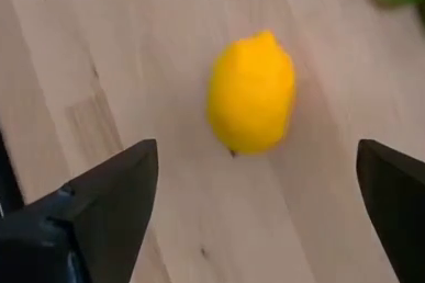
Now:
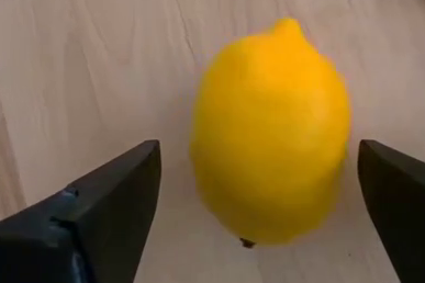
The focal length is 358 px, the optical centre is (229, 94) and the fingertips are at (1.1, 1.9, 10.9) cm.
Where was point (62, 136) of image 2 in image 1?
[144, 103]
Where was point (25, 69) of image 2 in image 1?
[115, 60]
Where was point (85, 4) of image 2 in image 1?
[151, 14]
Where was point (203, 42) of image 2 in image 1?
[230, 34]
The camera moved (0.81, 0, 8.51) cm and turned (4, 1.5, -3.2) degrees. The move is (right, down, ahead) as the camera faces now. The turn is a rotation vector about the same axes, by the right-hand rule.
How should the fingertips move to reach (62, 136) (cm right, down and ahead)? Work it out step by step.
In image 1: (144, 103)
Lens distortion: small
Corrected for the turn = (144, 103) rotated by (-4, -1.5, 3.2) degrees = (133, 123)
Parallax in x = 133 - 62 = 71 px
Pixels from centre = 133 - 229 = -96 px
Depth = (focal length * move right - pixels from centre * move ahead) / parallax = (358 * 0.81 - (-96) * 8.51) / 71 = (289.98 - (-816.96)) / 71 = 1106.94 / 71 = 15.6 cm
Right of the camera = (x - centre x) * depth / focal length = (62 - 229) * 15.6 / 358 = -7.3 cm
Down from the camera = (y - centre y) * depth / focal length = (136 - 94) * 15.6 / 358 = 1.8 cm
Offset = (right, down, depth) - fingertips = (-7.3, 1.8, 15.6) - (1.1, 1.9, 10.9) = (-8.4, -0.1, 4.7) cm
Between the fingers? no
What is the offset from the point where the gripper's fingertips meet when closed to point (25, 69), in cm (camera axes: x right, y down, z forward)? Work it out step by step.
In image 1: (115, 60)
Lens distortion: small
Corrected for the turn = (115, 60) rotated by (-4, -1.5, 3.2) degrees = (107, 78)
Parallax in x = 107 - 25 = 82 px
Pixels from centre = 107 - 229 = -122 px
Depth = (focal length * move right - pixels from centre * move ahead) / parallax = (358 * 0.81 - (-122) * 8.51) / 82 = (289.98 - (-1038.22)) / 82 = 1328.2 / 82 = 16.2 cm
Right of the camera = (x - centre x) * depth / focal length = (25 - 229) * 16.2 / 358 = -9.2 cm
Down from the camera = (y - centre y) * depth / focal length = (69 - 94) * 16.2 / 358 = -1.1 cm
Offset = (right, down, depth) - fingertips = (-9.2, -1.1, 16.2) - (1.1, 1.9, 10.9) = (-10.3, -3.0, 5.3) cm
Between the fingers? no
